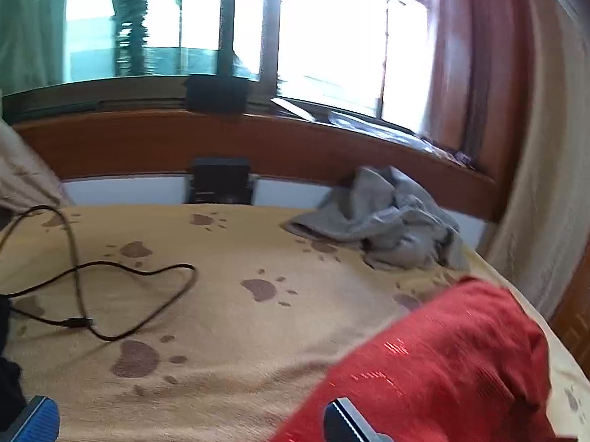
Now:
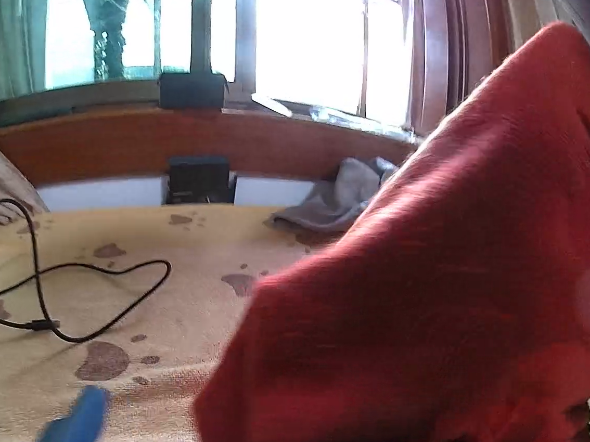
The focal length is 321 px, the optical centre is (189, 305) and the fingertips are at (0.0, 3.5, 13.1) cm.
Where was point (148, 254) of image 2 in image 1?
[173, 256]
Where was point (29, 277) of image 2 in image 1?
[60, 274]
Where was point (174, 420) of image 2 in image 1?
[199, 416]
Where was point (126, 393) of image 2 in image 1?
[158, 390]
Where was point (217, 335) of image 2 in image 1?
[237, 339]
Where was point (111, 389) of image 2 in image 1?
[144, 386]
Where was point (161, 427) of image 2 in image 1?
[188, 421]
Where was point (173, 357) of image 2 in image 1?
[199, 358]
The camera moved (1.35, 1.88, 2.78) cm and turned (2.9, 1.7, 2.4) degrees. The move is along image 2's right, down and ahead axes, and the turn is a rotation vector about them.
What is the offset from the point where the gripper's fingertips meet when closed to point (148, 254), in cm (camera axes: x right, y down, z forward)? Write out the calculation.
In image 1: (173, 256)
Lens distortion: small
Corrected for the turn = (173, 256) rotated by (-2.9, -1.7, -2.4) degrees = (162, 273)
Disparity in y = 273 - 254 = 19 px
Pixels from centre = 273 - 305 = -32 px
Depth = (focal length * move down - pixels from centre * move ahead) / disparity = (321 * 1.88 - (-32) * 2.78) / 19 = (603.48 - (-88.96)) / 19 = 692.44 / 19 = 36.4 cm
Right of the camera ~ -4.8 cm
Down from the camera ~ -5.9 cm
Offset = (right, down, depth) - fingertips = (-4.8, -5.9, 36.4) - (0.0, 3.5, 13.1) = (-4.8, -9.4, 23.3) cm
Between the fingers? no
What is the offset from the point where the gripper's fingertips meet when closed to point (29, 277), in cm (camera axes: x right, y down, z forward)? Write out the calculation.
In image 1: (60, 274)
Lens distortion: too large to triangulate
Depth ~ 32.0 cm
Right of the camera ~ -17.5 cm
Down from the camera ~ -3.0 cm
Offset = (right, down, depth) - fingertips = (-17.5, -3.0, 32.0) - (0.0, 3.5, 13.1) = (-17.5, -6.5, 18.9) cm
Between the fingers? no
